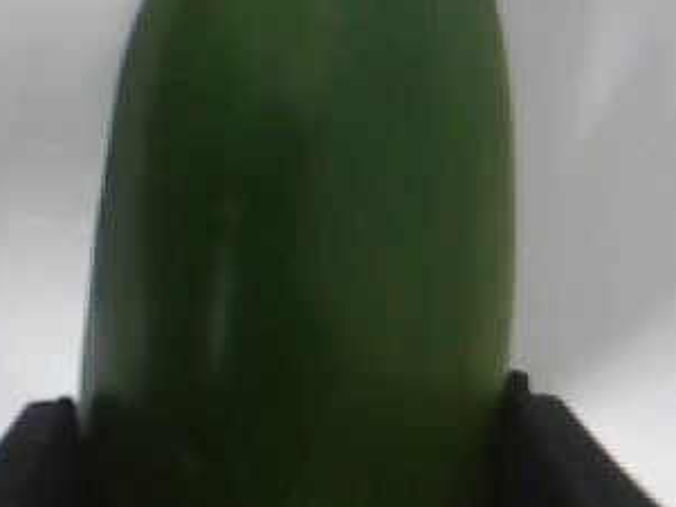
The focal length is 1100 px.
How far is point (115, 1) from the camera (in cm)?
13.5
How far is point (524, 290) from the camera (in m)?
0.139
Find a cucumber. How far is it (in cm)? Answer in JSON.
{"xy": [293, 362], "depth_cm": 9.7}
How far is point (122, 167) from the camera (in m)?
0.107
